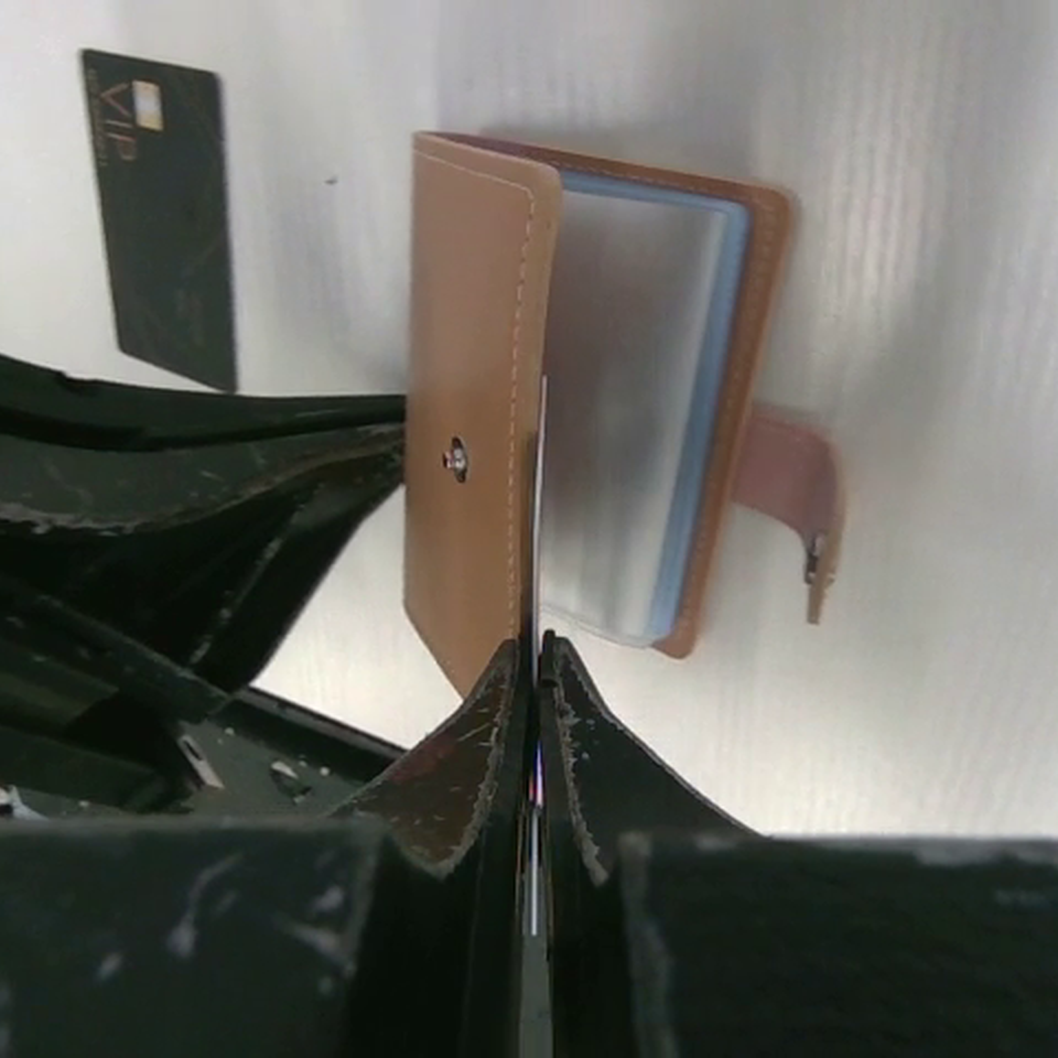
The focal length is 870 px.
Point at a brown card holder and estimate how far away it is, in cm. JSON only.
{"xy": [483, 192], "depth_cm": 13.9}
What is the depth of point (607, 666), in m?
0.222
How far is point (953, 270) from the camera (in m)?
0.148
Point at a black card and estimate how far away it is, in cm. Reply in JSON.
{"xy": [155, 111], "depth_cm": 22.6}
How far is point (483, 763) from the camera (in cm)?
8.9
